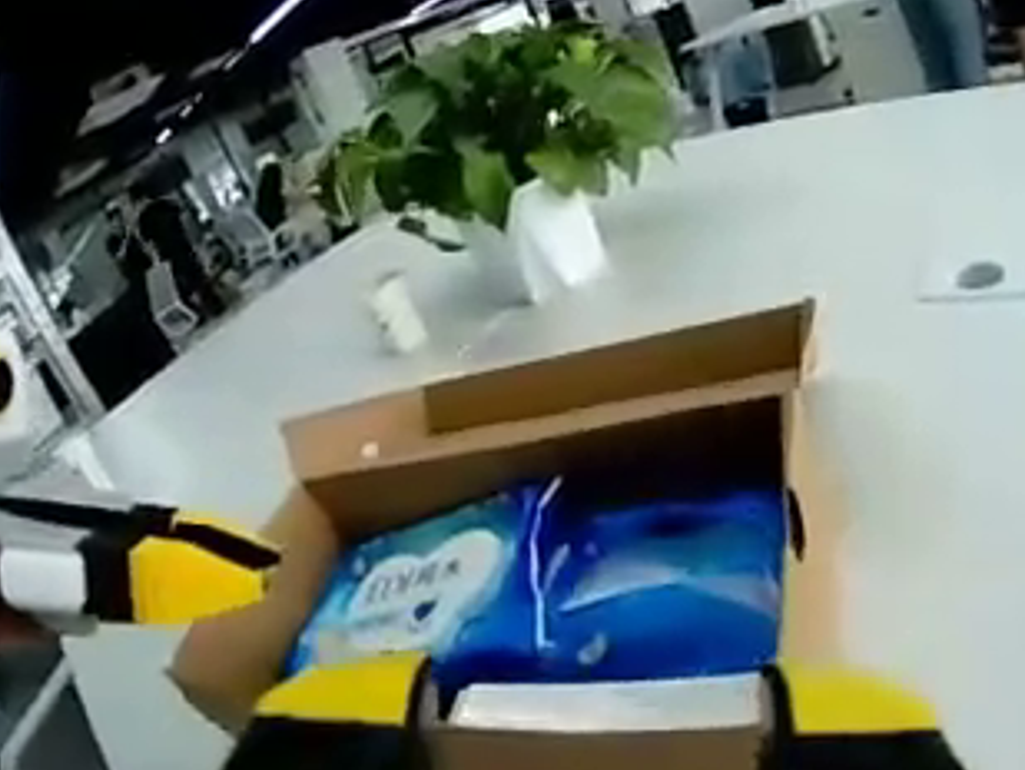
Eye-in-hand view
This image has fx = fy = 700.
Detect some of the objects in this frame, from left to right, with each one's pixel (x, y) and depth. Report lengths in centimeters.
- white office chair: [170, 313]; 429.5 cm
- white office chair: [257, 250]; 536.0 cm
- blue plastic package: [459, 589]; 30.7 cm
- green potted plant: [492, 147]; 65.5 cm
- blue plastic package: [684, 585]; 25.1 cm

